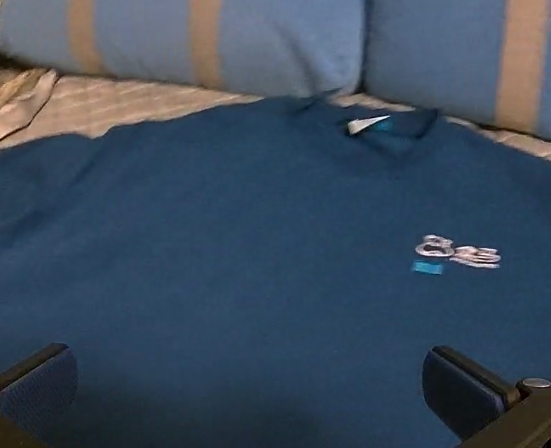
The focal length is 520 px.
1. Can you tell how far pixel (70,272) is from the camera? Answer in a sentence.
The distance between the camera and pixel (70,272) comes out to 38.3 centimeters.
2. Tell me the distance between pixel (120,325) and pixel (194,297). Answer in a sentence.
Pixel (194,297) lies at a distance from pixel (120,325) of about 5.6 centimeters.
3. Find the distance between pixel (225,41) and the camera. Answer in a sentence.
Pixel (225,41) lies at roughly 63.0 centimeters from the camera.
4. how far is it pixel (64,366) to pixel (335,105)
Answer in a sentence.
The distance from pixel (64,366) to pixel (335,105) is 50.8 centimeters.
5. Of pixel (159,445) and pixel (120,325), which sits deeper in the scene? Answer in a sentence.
Measured from the camera, the farther of pixel (159,445) and pixel (120,325) is pixel (120,325).
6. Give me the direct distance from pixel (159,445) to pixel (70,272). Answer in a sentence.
The estimated distance from pixel (70,272) to pixel (159,445) is 17.5 centimeters.
